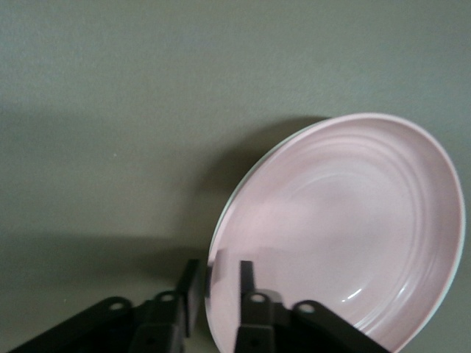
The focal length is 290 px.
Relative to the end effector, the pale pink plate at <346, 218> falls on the right.
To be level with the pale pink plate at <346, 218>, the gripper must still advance 0.031 m.
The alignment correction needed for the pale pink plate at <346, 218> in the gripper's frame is 0.083 m to the right and 0.033 m up.
